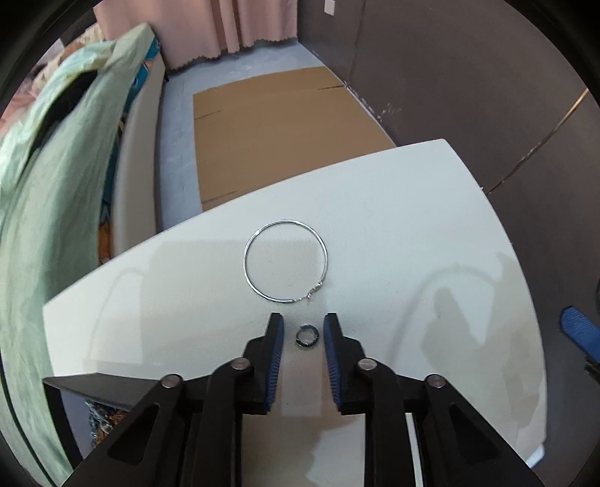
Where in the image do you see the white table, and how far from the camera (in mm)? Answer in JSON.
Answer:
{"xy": [412, 232], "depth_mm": 141}

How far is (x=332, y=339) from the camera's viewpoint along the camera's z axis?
97mm

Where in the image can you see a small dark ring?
(306, 336)

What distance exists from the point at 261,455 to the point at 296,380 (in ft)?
0.20

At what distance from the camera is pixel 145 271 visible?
0.13 meters

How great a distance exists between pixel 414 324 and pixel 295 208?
0.344 ft

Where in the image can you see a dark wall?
(468, 75)

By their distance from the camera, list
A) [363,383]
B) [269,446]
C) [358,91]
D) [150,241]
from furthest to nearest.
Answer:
1. [358,91]
2. [150,241]
3. [269,446]
4. [363,383]

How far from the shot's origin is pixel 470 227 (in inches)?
5.58

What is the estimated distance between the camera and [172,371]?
11.6 centimetres

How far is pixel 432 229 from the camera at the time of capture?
0.14 metres

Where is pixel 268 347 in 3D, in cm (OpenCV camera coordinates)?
(-1.4, 3.5, 8.9)

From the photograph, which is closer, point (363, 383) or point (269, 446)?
point (363, 383)

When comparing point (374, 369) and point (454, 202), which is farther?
point (454, 202)

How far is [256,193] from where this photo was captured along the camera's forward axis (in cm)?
14.8

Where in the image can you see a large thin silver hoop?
[285,261]

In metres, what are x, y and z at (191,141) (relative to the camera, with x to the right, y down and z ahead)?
(-0.412, -0.444, 0.709)

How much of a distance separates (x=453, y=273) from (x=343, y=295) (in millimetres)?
80

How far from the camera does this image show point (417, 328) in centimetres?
12.5

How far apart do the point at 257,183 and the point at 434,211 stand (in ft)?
1.93

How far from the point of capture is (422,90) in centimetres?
46.0
